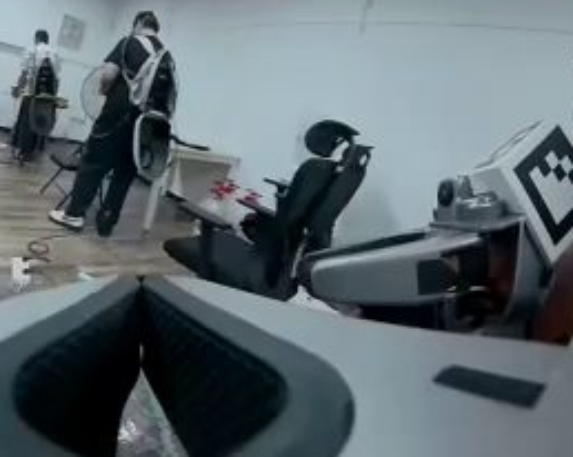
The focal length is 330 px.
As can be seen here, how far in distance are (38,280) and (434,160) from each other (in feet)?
8.84

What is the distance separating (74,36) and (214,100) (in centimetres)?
304.2

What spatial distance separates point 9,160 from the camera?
9.307ft

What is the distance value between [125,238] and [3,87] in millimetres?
3828

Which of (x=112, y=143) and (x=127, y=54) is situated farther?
(x=112, y=143)

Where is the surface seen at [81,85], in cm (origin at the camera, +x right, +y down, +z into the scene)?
(-330.9, -228.7, 447.8)

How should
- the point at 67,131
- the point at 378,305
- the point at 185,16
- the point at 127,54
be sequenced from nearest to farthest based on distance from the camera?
1. the point at 378,305
2. the point at 127,54
3. the point at 185,16
4. the point at 67,131

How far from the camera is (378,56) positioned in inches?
104.70

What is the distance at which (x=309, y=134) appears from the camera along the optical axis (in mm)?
1355

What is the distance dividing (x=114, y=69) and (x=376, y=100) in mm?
2056

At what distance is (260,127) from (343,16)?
1284mm

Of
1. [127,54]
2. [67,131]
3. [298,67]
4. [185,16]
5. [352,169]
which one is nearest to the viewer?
[352,169]

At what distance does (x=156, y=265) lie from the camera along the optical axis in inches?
89.20

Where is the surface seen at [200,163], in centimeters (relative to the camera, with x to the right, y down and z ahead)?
(-92.7, -71.2, 370.0)

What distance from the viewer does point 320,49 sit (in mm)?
2869

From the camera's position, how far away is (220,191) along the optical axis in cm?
272.2

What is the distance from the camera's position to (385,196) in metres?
2.78

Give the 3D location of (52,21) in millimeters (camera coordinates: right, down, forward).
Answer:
(-3448, -3126, 3577)

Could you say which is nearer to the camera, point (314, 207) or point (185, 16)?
point (314, 207)

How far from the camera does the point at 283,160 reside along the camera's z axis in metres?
3.16

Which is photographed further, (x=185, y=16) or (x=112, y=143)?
(x=185, y=16)

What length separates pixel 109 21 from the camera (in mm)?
4402

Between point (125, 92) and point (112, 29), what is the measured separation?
13.087 ft
